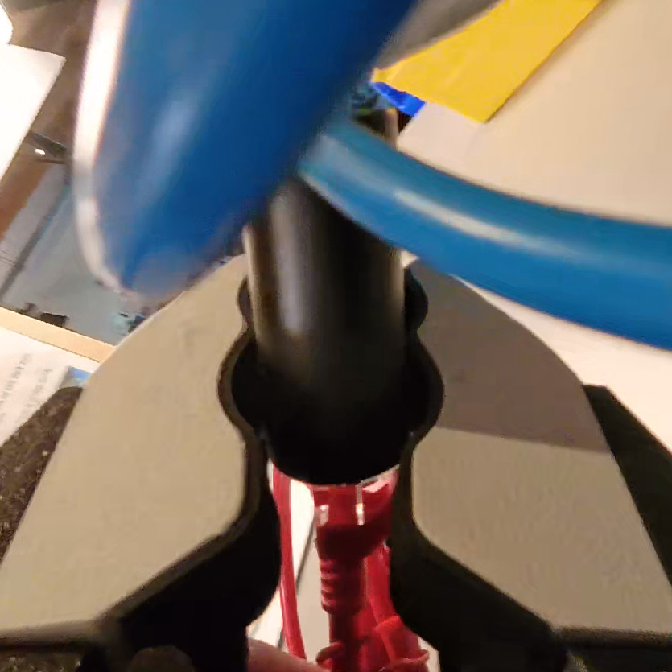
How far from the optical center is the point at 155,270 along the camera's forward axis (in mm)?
74

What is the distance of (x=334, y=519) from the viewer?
0.10m

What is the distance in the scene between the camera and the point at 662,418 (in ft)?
0.79

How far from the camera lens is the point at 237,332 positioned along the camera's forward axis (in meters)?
0.10

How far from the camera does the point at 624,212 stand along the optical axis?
317 mm
